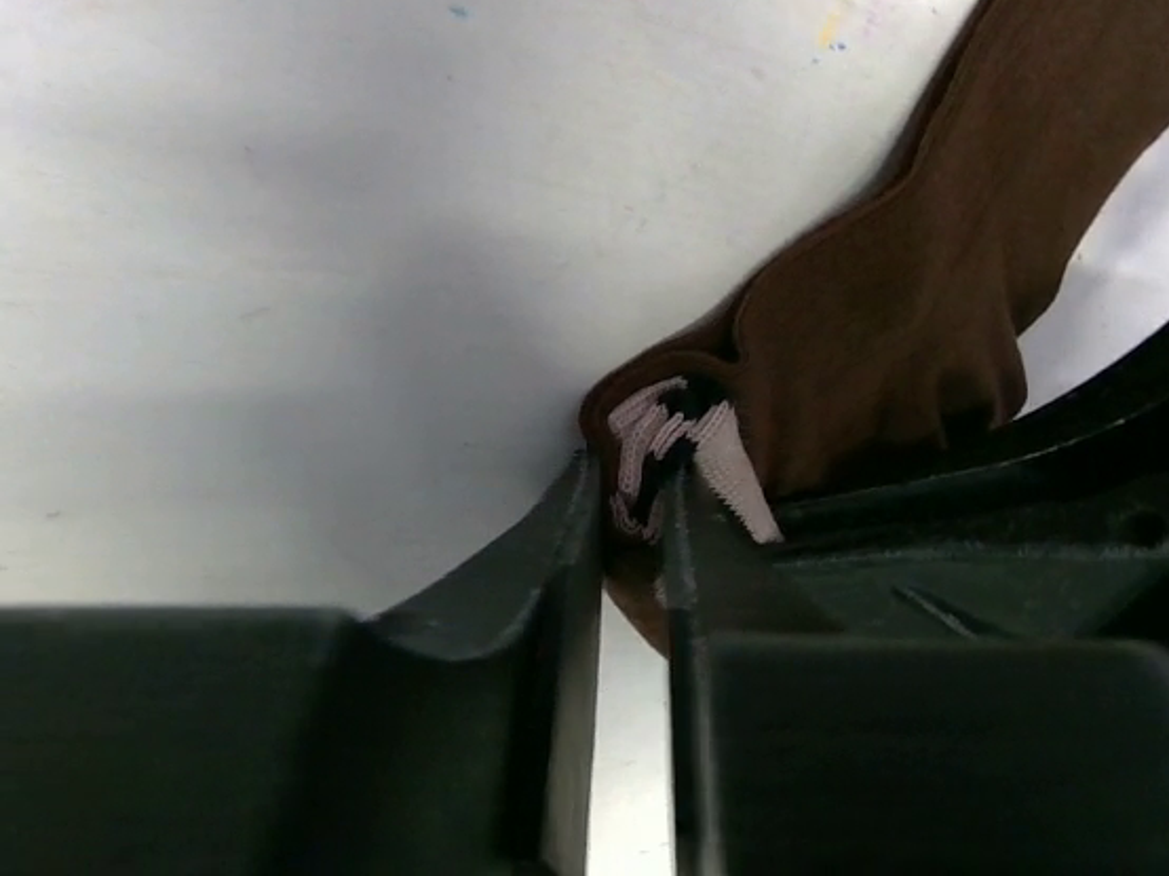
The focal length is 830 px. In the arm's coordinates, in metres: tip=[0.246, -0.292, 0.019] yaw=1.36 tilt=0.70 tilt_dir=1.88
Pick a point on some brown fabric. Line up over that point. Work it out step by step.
Brown fabric: pixel (870, 338)
Going straight down, the gripper lands at: (639, 472)
Offset right in the image ≈ 0.057 m
Offset up in the image ≈ 0.009 m
Image right, in the arm's axes = (cos(yaw), sin(yaw)) = (cos(1.36), sin(1.36)) = (0.209, 0.978)
Image up, in the arm's axes = (-sin(yaw), cos(yaw)) = (-0.978, 0.209)
Move = offset right × image right + offset up × image up = 0.057 × (0.209, 0.978) + 0.009 × (-0.978, 0.209) = (0.003, 0.058) m
Goal = tip + move = (0.246, -0.292) + (0.003, 0.058) = (0.249, -0.234) m
Distance to move = √(0.003² + 0.058²) = 0.058 m
Lined up before moving (within 0.02 m)? 0.058 ≥ 0.02, so no
